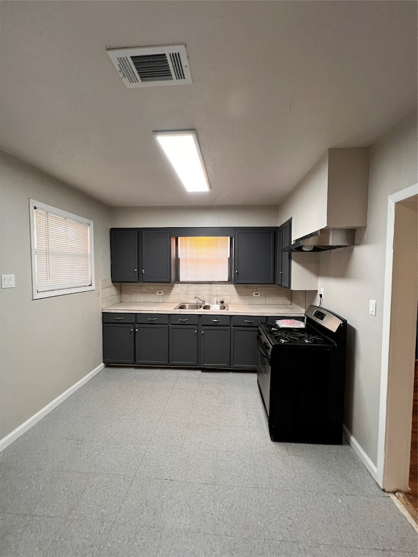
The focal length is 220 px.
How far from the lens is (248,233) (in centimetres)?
353

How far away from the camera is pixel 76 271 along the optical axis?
113 inches

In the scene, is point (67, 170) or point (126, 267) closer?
point (67, 170)

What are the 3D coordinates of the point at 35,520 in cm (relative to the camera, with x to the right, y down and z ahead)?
(-107, 149, 135)

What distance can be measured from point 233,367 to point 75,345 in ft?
7.11

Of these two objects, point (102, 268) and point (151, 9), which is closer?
point (151, 9)

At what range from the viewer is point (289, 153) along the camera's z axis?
6.23 feet

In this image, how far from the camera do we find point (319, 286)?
8.96ft

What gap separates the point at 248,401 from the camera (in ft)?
8.50

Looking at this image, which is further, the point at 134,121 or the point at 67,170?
the point at 67,170

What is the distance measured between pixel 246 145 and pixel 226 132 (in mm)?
242

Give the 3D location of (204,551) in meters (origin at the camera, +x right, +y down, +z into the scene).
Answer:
(-0.03, 1.50, 1.21)

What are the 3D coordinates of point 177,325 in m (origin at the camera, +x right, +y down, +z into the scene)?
(-0.48, 0.71, 3.33)

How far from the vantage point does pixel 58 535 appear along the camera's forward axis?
127 cm

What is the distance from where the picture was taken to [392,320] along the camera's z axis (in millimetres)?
1505

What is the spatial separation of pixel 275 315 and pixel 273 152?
6.88 ft

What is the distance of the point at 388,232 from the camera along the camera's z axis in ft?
5.01

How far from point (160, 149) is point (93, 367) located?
300 cm

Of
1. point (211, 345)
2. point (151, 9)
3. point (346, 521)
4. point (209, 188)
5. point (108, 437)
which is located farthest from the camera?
point (211, 345)

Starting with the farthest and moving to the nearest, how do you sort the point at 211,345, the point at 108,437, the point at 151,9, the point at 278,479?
1. the point at 211,345
2. the point at 108,437
3. the point at 278,479
4. the point at 151,9

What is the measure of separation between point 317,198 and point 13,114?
2.35 metres

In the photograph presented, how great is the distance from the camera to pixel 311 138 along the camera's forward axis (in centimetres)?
168

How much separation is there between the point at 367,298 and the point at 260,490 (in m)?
1.62
